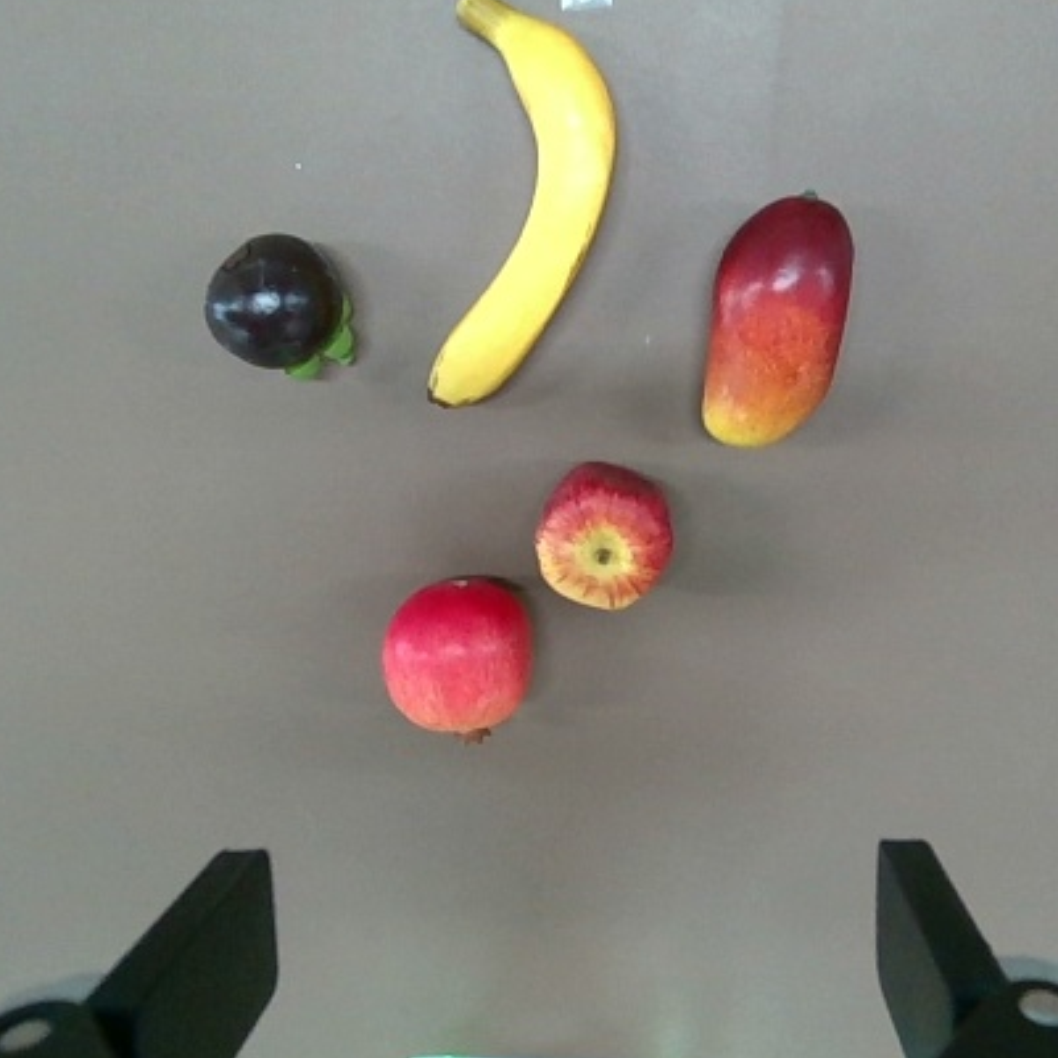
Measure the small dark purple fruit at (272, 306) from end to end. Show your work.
Physical size ~ 6.3 cm
Edges: (207, 306), (349, 306)
Size in pixels = 349 - 207 = 142 px
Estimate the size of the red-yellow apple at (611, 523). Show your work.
Physical size ~ 6.9 cm
Edges: (573, 601), (637, 473)
Size in pixels = sqrt((637 - 573)**2 + (601 - 473)**2) = 143 px
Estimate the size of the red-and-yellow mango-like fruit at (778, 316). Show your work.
Physical size ~ 11.6 cm
Edges: (766, 445), (791, 196)
Size in pixels = sqrt((791 - 766)**2 + (445 - 196)**2) = 250 px
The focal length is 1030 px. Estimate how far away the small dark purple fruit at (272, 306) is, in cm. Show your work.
Depth = focal length * physical size / size in pixels = 1030 * 6.3 / 142 = 45.7 cm
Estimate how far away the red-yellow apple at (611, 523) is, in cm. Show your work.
Depth = focal length * physical size / size in pixels = 1030 * 6.9 / 143 = 49.7 cm
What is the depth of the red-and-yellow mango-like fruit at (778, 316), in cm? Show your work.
Depth = focal length * physical size / size in pixels = 1030 * 11.6 / 250 = 47.8 cm
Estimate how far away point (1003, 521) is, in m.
0.547
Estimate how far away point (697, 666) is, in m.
0.574
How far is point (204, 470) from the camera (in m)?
0.539
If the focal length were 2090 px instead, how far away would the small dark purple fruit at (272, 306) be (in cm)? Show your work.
Depth = focal length * physical size / size in pixels = 2090 * 6.3 / 142 = 92.7 cm
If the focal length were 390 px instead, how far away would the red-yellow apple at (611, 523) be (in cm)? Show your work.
Depth = focal length * physical size / size in pixels = 390 * 6.9 / 143 = 18.8 cm
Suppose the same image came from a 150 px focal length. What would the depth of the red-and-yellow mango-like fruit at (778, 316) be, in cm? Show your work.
Depth = focal length * physical size / size in pixels = 150 * 11.6 / 250 = 7.0 cm
